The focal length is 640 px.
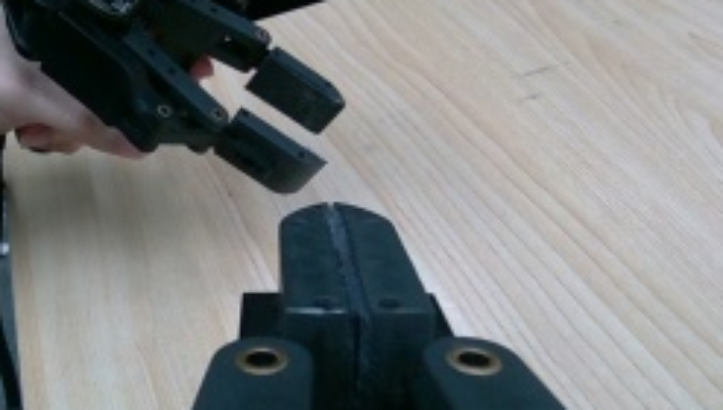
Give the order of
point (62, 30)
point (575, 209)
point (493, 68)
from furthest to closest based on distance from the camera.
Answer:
point (493, 68) → point (575, 209) → point (62, 30)

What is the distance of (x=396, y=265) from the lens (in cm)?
9.0

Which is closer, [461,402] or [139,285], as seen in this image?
[461,402]

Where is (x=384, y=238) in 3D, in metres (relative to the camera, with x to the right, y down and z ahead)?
(0.003, 0.005, 0.097)

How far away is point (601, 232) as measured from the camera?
305 mm

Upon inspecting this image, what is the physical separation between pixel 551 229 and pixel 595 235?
0.019 metres

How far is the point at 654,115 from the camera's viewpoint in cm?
36.3

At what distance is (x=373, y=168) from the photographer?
34.1cm

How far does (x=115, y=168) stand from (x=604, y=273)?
25.5 centimetres

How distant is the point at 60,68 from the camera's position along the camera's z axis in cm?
21.7

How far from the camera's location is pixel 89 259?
300 mm

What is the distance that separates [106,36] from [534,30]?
0.296m

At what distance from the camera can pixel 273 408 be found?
0.203ft

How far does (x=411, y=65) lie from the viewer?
0.407 m

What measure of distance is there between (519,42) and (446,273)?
0.196 meters

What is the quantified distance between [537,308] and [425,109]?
0.472ft

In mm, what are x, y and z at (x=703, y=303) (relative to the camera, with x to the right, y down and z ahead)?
(137, 40, 276)

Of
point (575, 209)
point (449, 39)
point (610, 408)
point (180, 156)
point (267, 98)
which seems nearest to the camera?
point (610, 408)

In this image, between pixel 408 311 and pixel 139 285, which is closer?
pixel 408 311

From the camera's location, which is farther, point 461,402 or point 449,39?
point 449,39

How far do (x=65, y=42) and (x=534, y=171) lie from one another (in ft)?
0.753

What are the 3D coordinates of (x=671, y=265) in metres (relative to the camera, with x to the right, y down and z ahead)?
(0.131, 0.026, 0.290)

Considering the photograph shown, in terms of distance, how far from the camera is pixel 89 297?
0.284 meters
